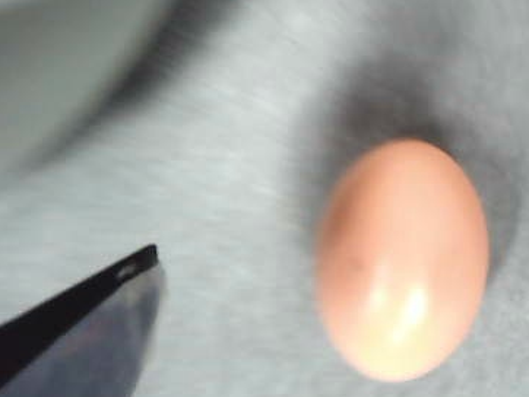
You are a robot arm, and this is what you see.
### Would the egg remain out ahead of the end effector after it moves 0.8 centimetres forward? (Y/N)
Y

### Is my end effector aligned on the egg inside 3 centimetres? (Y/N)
Y

